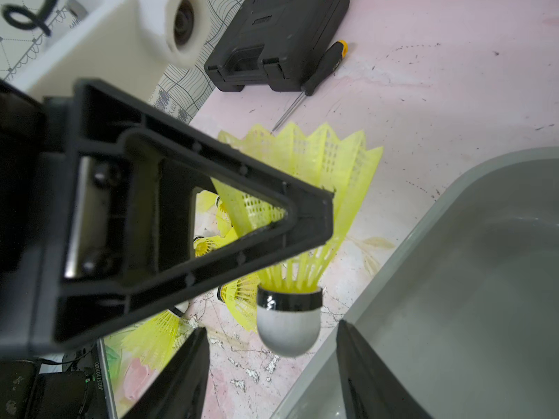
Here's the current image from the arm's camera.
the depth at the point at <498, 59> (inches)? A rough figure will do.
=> Close to 10 in.
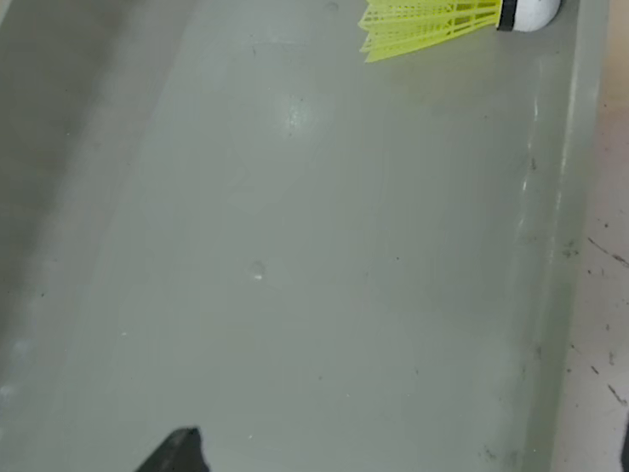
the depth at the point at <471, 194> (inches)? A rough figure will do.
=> Close to 9 in.
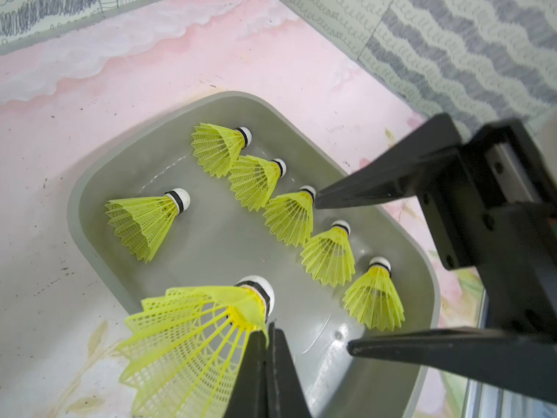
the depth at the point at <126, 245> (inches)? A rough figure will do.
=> Close to 10 in.
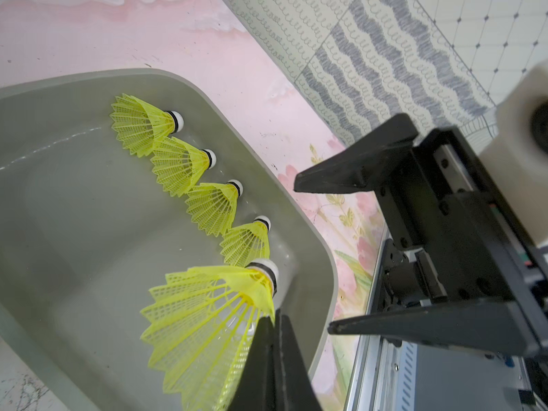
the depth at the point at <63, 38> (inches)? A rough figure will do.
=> Close to 11 in.
